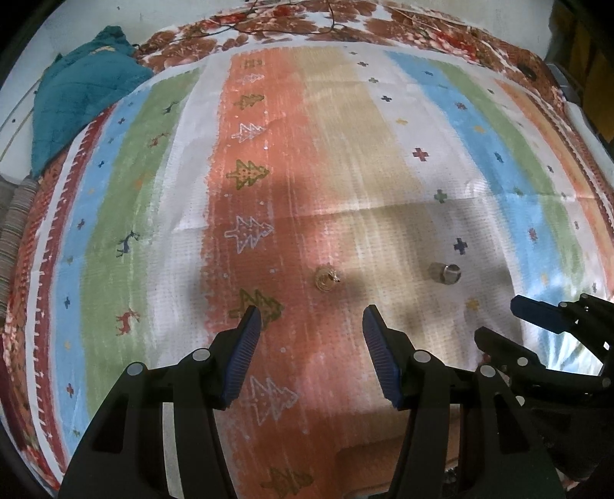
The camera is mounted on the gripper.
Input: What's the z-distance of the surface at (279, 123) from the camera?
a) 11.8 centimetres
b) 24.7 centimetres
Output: b) 24.7 centimetres
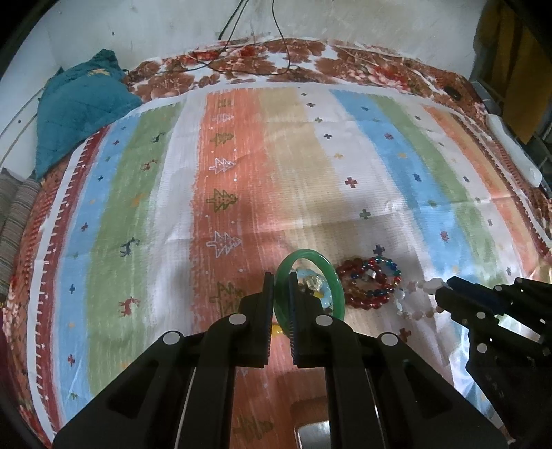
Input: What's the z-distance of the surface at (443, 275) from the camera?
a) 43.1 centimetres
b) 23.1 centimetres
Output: b) 23.1 centimetres
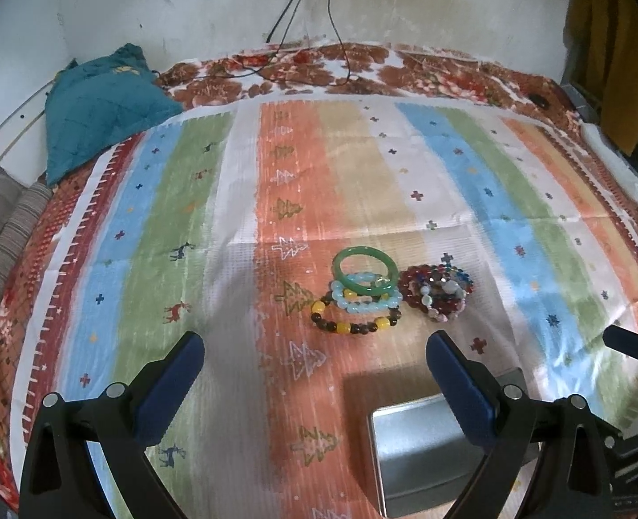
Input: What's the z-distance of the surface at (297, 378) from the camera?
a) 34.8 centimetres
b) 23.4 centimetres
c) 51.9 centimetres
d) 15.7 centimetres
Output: b) 23.4 centimetres
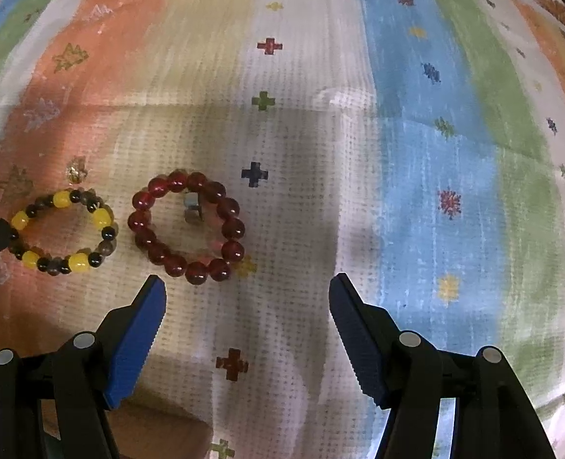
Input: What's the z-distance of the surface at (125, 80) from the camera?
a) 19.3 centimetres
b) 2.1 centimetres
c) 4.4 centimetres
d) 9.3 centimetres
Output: a) 19.3 centimetres
